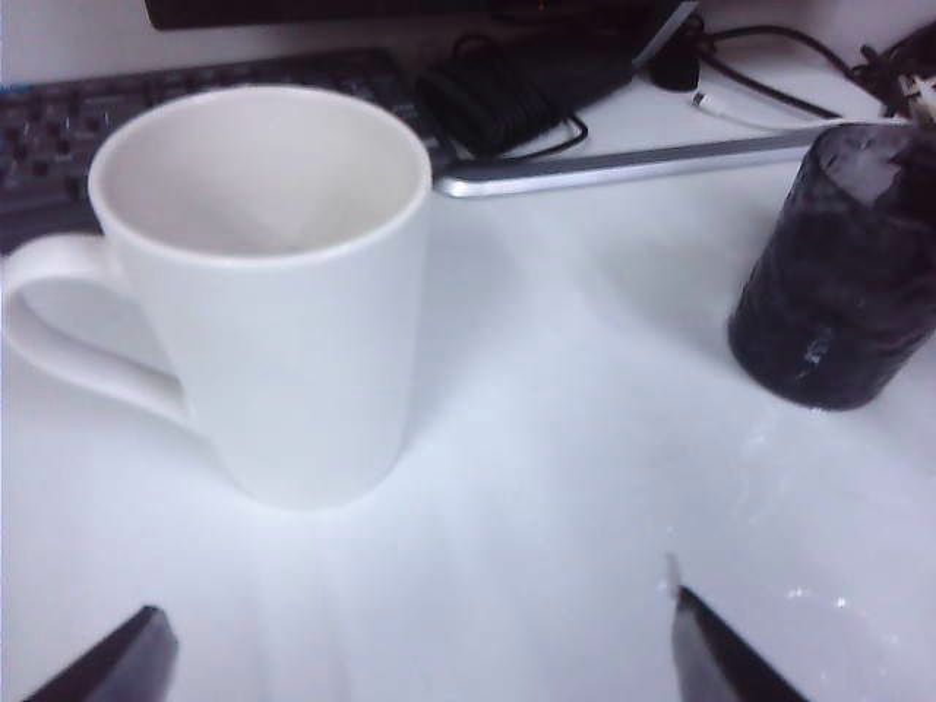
**Question:** Starting from the centre of the picture, which direction leads away from the black cup seen at (837,307), right or left?
**Answer:** left

**Question:** If you cut out the black cup seen at (837,307) and the white cup seen at (261,211) and pasted them in a row reversing their left-to-right order, which would be leftmost, the black cup seen at (837,307) or the white cup seen at (261,211)?
**Answer:** the black cup

**Question:** If this photo were rotated 180 degrees, which side would the white cup seen at (261,211) be on, right or left?
**Answer:** right

**Question:** Of two statements, 'the dark keyboard seen at (53,123) is left of the centre' and 'the dark keyboard seen at (53,123) is right of the centre', which is false, the first or the second?
**Answer:** the second

